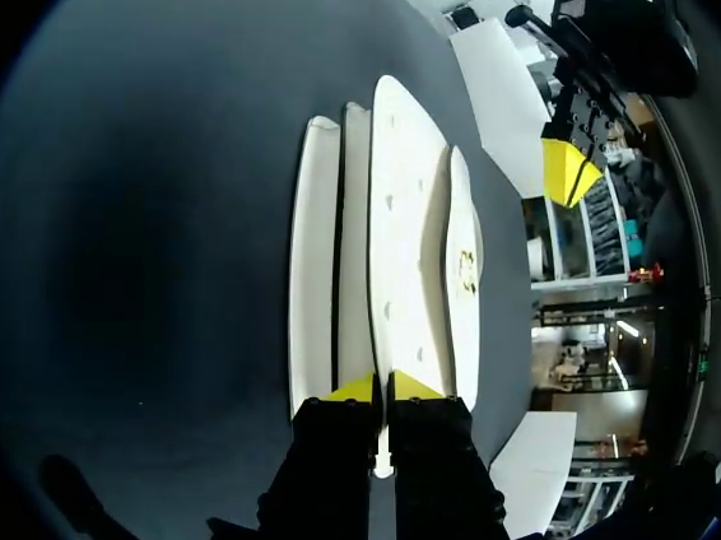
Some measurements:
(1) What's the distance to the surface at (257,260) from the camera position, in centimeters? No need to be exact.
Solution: 13 cm
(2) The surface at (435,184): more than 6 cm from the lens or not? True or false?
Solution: true
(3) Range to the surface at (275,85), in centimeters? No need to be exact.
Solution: 14 cm
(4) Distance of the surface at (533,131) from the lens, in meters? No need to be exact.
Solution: 0.34 m
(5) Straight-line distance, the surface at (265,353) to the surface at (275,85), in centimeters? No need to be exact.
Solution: 16 cm
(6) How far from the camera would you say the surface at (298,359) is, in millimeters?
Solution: 132 mm
